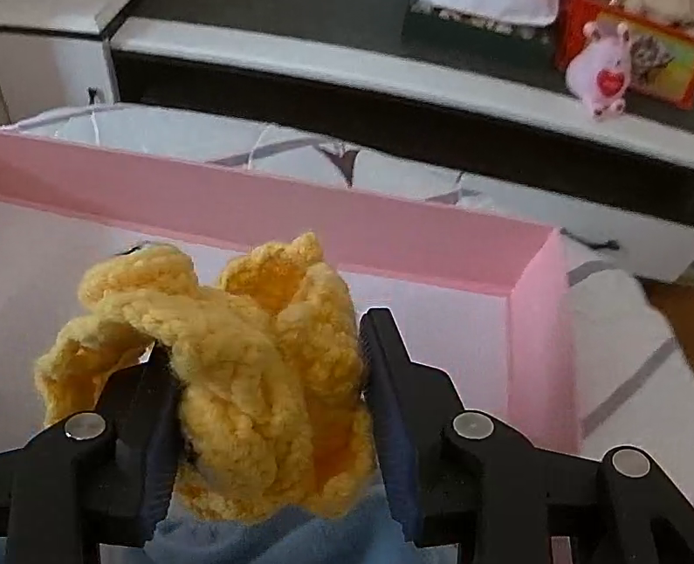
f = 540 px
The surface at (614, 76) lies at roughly 828 millimeters from the camera.
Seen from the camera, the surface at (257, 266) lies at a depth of 118 millimeters.
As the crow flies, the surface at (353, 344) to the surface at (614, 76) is 940 millimeters.
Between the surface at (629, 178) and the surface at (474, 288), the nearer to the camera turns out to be the surface at (474, 288).
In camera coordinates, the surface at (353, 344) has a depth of 107 millimeters.
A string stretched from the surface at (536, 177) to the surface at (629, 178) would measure 231 millimeters.
